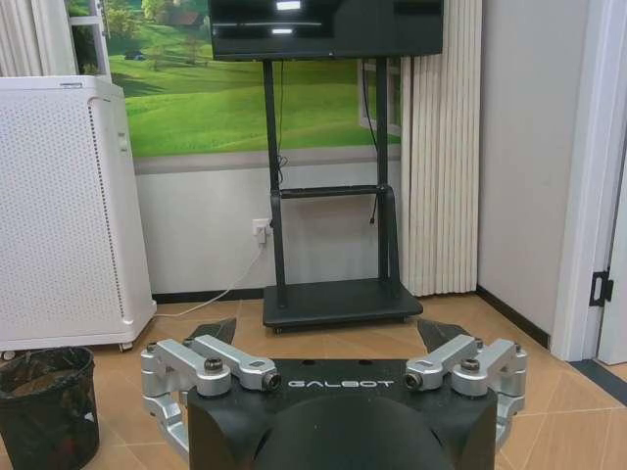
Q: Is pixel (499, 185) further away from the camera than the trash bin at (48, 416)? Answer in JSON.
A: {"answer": true}
